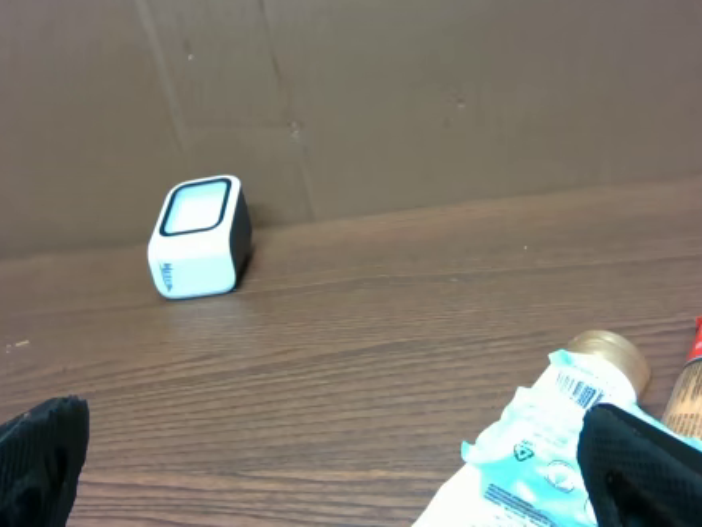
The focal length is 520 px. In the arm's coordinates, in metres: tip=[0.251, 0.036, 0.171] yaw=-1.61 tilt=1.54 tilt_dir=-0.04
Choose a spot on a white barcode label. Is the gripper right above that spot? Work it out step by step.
White barcode label: pixel (581, 392)
Where the gripper would land: below the image
Error right in the image ~ 0.095 m
Error up in the image ~ 0.117 m
Image right, in the arm's axes = (cos(yaw), sin(yaw)) = (cos(-1.61), sin(-1.61)) = (-0.039, -0.999)
Image up, in the arm's axes = (-sin(yaw), cos(yaw)) = (0.999, -0.039)
Move = error right * image right + error up * image up = 0.095 * (-0.039, -0.999) + 0.117 * (0.999, -0.039) = (0.113, -0.099) m
New position = tip + move = (0.251, 0.036) + (0.113, -0.099) = (0.364, -0.063) m
Distance to move = sqrt(0.113**2 + (-0.099)**2) = 0.150 m
Lined up (within 0.02 m)? 0.150 >= 0.02, so no
